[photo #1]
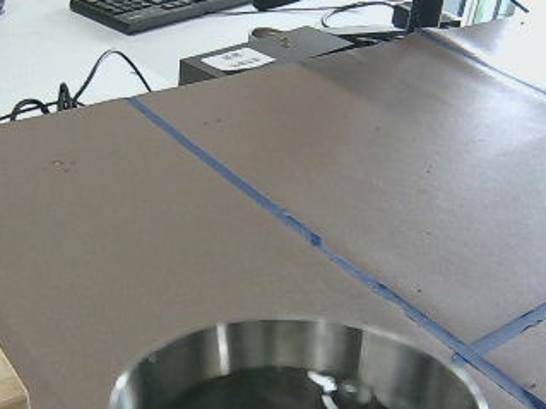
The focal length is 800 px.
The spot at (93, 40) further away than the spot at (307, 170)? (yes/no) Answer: Yes.
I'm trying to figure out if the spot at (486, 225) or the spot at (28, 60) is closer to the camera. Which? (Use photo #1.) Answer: The spot at (486, 225).
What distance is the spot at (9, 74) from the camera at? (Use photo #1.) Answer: About 985 millimeters.
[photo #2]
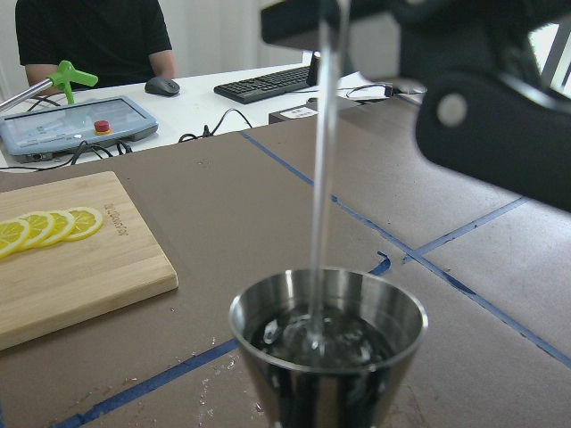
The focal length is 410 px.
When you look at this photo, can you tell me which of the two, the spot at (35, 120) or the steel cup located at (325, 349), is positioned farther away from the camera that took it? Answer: The spot at (35, 120).
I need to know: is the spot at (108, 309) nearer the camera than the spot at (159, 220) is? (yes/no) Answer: Yes.
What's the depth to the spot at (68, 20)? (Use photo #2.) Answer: About 1285 millimeters.
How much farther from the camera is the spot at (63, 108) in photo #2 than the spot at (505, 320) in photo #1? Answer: 461 millimeters.
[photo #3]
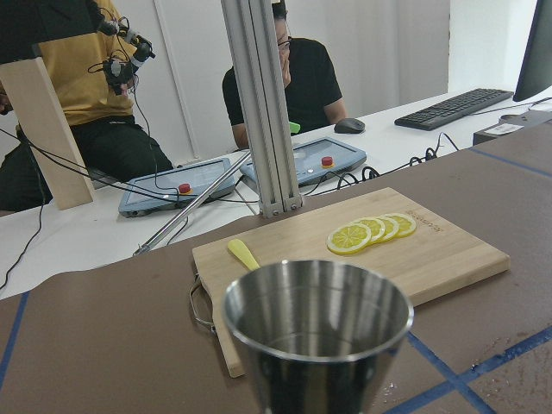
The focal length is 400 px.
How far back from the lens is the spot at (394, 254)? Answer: About 483 millimeters.
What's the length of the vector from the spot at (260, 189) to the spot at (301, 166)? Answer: About 440 millimeters.
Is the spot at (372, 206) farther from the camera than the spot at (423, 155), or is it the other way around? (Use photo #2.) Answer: The spot at (372, 206).
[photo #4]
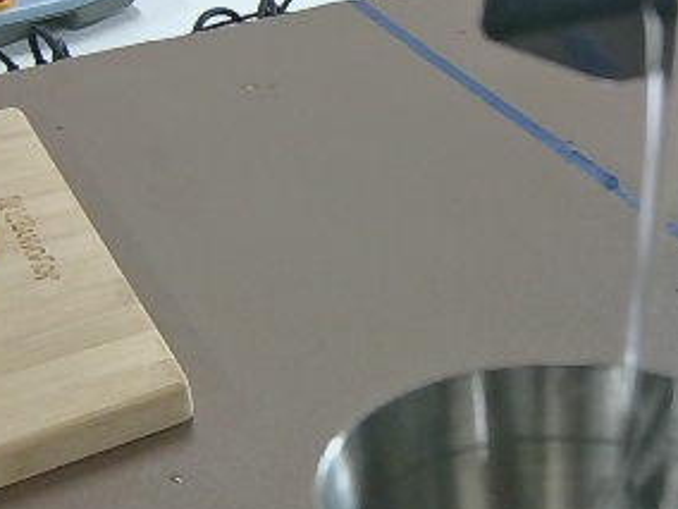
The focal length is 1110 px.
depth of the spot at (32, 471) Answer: About 385 millimeters.
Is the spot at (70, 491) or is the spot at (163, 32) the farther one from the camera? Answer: The spot at (163, 32).
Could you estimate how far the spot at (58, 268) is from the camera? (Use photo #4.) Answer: About 455 millimeters.
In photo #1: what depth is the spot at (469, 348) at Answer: About 483 millimeters.
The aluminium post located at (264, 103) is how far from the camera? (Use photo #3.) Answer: About 573 millimeters.
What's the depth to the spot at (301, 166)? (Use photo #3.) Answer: About 1047 millimeters.
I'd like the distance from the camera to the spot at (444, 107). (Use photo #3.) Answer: About 1347 millimeters.
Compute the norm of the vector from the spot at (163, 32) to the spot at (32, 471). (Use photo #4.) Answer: About 606 millimeters.
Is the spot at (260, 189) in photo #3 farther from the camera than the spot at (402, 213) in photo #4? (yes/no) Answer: Yes.
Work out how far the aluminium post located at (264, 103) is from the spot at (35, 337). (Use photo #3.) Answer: About 420 millimeters.
